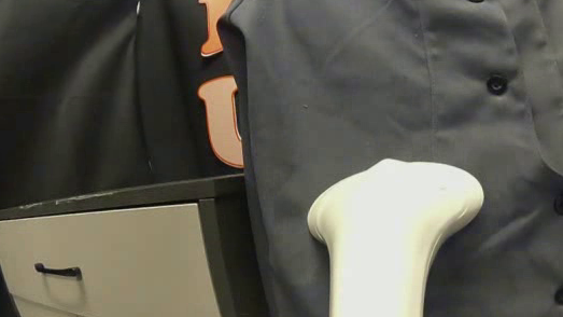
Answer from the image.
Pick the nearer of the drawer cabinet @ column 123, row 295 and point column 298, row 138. point column 298, row 138
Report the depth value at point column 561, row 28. 8.0 inches
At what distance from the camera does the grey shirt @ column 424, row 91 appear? 9.6 inches
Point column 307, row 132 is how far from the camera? 10.7 inches
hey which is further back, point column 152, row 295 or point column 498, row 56 point column 152, row 295
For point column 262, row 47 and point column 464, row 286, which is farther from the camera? point column 262, row 47
